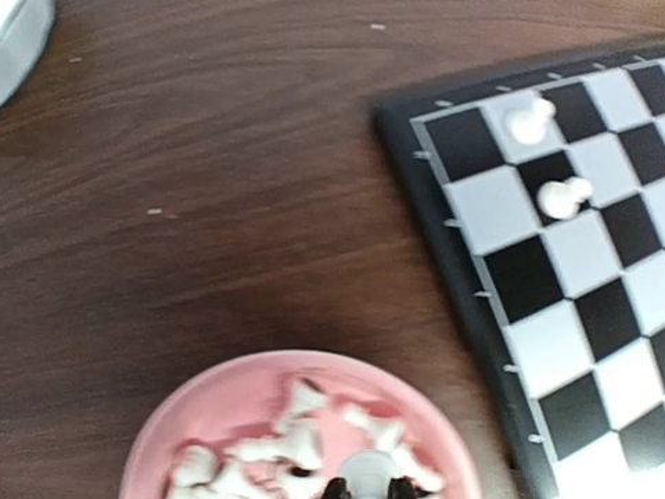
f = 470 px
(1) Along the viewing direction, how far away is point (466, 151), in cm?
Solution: 19.1 centimeters
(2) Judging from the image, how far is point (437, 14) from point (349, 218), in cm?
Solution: 12.6 centimeters
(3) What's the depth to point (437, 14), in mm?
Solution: 227 millimeters
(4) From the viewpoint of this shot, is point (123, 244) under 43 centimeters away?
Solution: yes
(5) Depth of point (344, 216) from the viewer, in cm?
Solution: 20.2 centimeters
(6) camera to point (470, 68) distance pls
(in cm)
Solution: 21.9 centimeters
